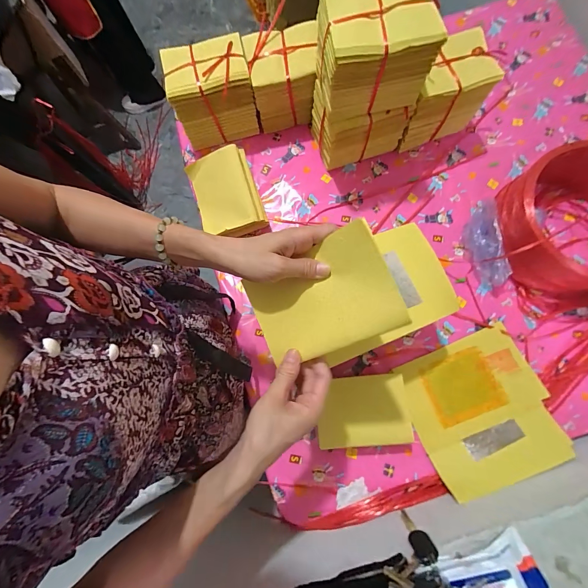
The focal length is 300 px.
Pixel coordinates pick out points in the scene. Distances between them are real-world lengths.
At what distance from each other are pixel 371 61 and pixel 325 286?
0.351m

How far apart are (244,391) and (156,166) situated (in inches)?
53.80

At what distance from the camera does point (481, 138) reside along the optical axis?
683 millimetres

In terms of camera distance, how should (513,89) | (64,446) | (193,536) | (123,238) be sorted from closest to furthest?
(64,446), (193,536), (123,238), (513,89)

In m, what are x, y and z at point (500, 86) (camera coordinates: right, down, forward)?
(0.477, -0.479, 0.691)

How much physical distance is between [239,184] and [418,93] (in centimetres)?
35.9

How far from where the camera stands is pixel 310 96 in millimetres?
632

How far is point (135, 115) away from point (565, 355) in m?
1.989

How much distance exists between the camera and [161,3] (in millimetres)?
1679

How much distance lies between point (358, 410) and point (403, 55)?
1.842 ft

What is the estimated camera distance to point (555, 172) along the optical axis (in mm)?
612

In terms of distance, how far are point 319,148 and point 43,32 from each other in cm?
113.9

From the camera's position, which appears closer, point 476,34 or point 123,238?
point 123,238

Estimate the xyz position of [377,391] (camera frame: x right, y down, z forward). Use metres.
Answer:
(0.150, 0.175, 0.537)

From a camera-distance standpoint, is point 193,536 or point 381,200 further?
point 381,200

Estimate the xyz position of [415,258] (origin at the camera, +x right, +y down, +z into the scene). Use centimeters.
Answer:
(19.9, -5.8, 48.7)

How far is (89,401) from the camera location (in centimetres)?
20.3

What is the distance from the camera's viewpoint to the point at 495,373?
58.7 centimetres

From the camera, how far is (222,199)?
0.617m

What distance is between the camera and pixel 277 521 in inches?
24.27

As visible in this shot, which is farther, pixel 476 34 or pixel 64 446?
pixel 476 34

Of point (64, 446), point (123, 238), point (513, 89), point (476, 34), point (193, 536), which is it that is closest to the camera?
point (64, 446)

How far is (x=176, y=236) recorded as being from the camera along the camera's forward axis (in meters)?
0.324
